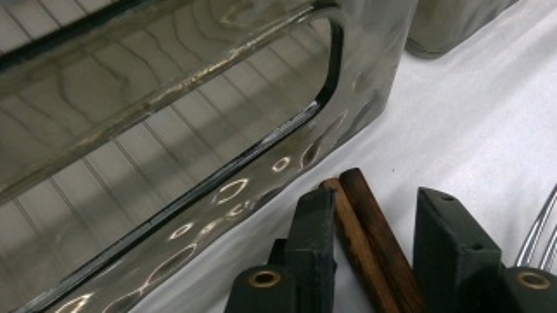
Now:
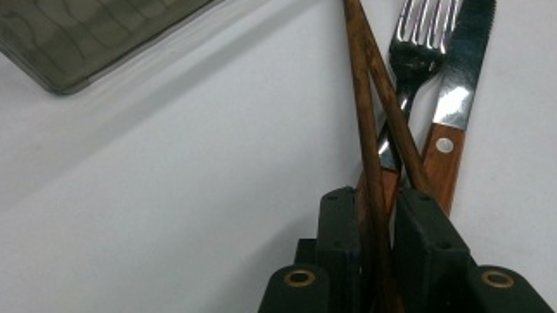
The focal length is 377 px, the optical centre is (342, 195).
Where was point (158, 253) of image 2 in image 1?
out of view
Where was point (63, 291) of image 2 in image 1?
out of view
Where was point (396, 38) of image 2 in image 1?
out of view
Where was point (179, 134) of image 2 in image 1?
out of view
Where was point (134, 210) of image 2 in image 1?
out of view
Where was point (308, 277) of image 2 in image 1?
on the gripper
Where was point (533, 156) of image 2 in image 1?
out of view
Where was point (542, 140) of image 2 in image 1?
out of view
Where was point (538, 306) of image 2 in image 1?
on the gripper
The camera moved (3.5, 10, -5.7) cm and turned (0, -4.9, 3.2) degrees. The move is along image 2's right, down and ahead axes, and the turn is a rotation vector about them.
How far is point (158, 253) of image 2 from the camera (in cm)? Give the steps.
In image 1: out of view, so can't triangulate
Estimated depth ≈ 12.6 cm
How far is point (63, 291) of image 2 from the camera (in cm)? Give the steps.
In image 1: out of view, so can't triangulate
Estimated depth ≈ 12.1 cm
